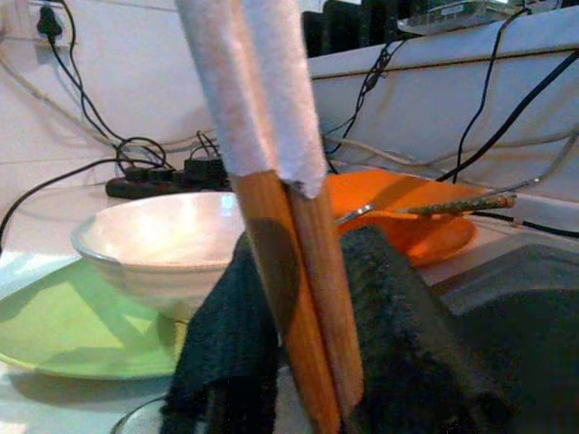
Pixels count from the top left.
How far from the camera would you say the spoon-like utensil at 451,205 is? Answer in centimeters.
About 25.8 centimeters
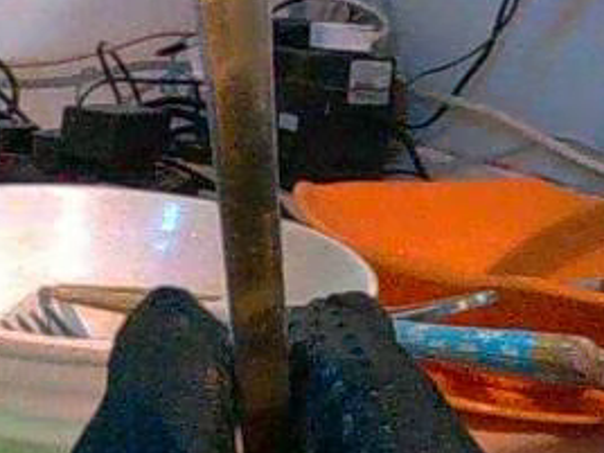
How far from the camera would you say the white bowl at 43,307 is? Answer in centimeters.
About 30.2 centimeters
